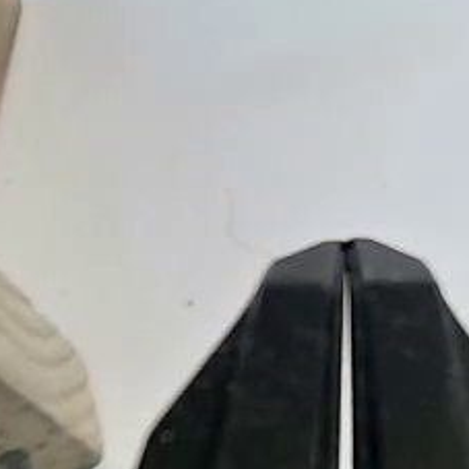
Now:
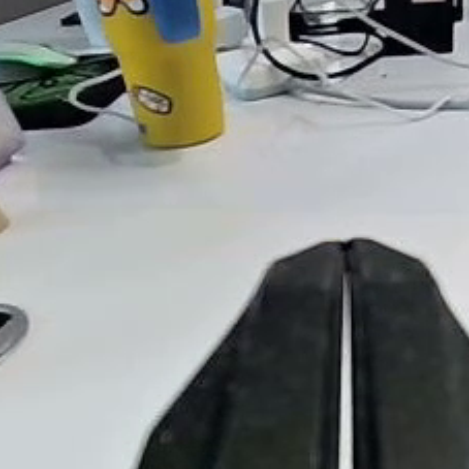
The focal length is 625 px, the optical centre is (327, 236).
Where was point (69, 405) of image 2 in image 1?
out of view
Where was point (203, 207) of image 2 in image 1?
out of view
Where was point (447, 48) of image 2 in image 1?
out of view
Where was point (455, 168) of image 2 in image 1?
out of view
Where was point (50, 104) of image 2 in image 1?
out of view
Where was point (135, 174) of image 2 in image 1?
out of view
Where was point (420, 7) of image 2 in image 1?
out of view
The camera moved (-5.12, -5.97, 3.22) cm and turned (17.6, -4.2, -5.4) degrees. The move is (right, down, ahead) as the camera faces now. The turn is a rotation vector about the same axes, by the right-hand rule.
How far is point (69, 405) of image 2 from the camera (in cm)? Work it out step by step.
In image 1: out of view, so can't triangulate
Depth by eye ≈ 24.3 cm
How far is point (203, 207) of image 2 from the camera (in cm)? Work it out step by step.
In image 1: out of view, so can't triangulate
Depth by eye ≈ 39.2 cm
